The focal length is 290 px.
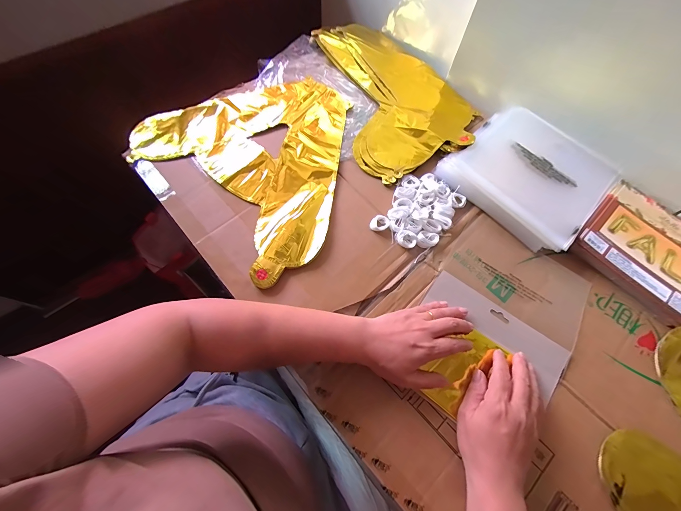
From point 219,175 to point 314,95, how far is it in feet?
0.832

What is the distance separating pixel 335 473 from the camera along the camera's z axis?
0.498 meters

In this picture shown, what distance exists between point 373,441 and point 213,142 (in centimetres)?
53.0

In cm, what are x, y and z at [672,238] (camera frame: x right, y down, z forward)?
(51.1, -2.7, 44.1)

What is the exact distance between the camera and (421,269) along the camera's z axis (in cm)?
42.4

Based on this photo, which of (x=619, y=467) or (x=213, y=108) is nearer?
(x=619, y=467)

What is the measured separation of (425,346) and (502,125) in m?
0.441

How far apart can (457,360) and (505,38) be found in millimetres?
549

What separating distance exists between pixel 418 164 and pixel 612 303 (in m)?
0.358

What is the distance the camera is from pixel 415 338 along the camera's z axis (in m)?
0.337

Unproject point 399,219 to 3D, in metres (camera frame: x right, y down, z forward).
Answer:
(0.092, -0.056, 0.444)

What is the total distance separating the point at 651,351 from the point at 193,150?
2.491ft

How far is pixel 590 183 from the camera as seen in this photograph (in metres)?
0.475

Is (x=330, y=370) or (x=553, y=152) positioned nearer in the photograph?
(x=330, y=370)

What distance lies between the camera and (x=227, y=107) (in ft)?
1.743

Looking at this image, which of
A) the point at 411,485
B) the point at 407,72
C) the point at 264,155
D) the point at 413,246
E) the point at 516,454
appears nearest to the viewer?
the point at 516,454

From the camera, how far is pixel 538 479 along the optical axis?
0.333 metres

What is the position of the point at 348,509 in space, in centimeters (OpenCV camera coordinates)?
(1.3, 41.6, 46.9)

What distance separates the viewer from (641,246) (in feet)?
1.415

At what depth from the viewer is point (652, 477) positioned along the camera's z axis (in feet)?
1.087

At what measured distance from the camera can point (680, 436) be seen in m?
0.348

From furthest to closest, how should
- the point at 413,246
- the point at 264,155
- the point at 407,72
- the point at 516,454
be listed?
the point at 407,72
the point at 264,155
the point at 413,246
the point at 516,454

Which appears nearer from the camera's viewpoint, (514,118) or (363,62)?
(514,118)
